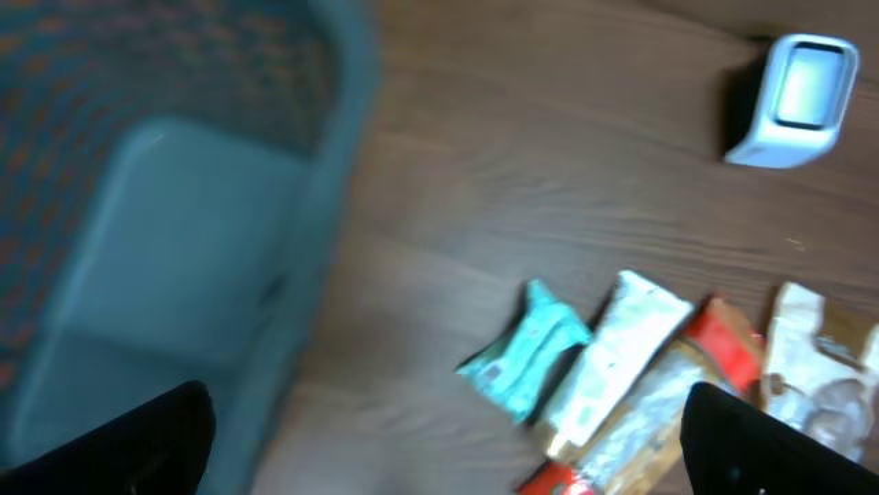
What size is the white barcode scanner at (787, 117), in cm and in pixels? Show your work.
True span ≈ 13.9 cm
Edges: (781, 167), (799, 35)
Span in the image = √((799 − 781)² + (167 − 35)²) = 133 px
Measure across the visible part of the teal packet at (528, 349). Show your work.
True span ≈ 12.4 cm
Edges: (487, 399), (566, 304)
Span in the image = √((566 − 487)² + (399 − 304)²) = 124 px
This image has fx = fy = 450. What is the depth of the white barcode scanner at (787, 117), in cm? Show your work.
Depth = focal length × true span / span in the image = 450 × 13.9 / 133 = 47.0 cm
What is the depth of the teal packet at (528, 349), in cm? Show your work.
Depth = focal length × true span / span in the image = 450 × 12.4 / 124 = 45.0 cm
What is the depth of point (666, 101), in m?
0.53
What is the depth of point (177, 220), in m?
0.45
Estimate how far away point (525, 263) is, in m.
0.49
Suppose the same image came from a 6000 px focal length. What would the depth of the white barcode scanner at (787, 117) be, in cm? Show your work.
Depth = focal length × true span / span in the image = 6000 × 13.9 / 133 = 627.1 cm
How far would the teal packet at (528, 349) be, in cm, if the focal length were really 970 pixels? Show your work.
Depth = focal length × true span / span in the image = 970 × 12.4 / 124 = 97.0 cm
